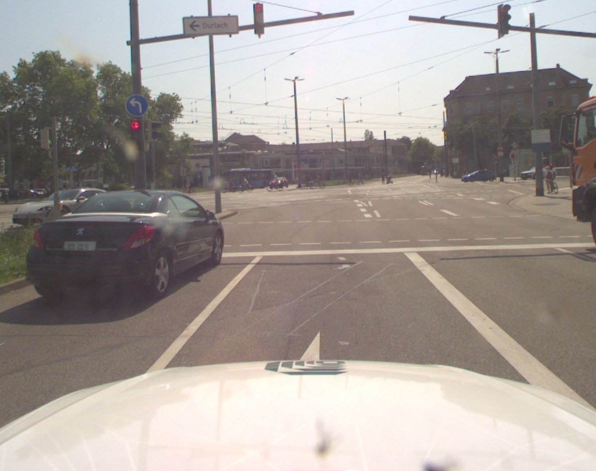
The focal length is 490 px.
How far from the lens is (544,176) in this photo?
27874mm

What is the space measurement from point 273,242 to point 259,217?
8.10 meters

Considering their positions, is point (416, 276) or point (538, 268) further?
point (538, 268)

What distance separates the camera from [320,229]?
14.5 meters

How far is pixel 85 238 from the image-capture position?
627 cm

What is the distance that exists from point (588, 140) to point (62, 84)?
63806 millimetres

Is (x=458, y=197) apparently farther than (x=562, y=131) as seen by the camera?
Yes

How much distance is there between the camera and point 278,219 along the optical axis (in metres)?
18.3

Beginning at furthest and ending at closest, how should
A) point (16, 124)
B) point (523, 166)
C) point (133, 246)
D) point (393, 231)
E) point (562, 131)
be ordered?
point (523, 166)
point (16, 124)
point (393, 231)
point (562, 131)
point (133, 246)

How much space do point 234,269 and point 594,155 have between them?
23.8ft

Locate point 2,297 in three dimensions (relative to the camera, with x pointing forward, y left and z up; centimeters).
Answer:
(657, 386, -78)

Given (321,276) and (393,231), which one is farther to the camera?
(393,231)

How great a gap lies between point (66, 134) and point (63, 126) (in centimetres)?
332

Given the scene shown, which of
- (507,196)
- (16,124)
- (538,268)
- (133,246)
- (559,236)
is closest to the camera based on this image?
(133,246)

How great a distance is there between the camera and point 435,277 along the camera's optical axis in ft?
24.0

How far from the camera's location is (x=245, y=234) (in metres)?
13.7

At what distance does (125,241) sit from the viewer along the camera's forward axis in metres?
6.07

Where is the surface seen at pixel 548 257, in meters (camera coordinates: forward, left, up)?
(8.94, -4.52, -0.37)

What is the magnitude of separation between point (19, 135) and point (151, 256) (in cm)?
6628

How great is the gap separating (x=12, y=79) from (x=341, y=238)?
227 feet

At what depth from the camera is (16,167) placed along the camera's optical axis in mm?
61780

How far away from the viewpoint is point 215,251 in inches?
353

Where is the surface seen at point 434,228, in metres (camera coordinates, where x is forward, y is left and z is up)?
(14.27, -3.96, 0.25)
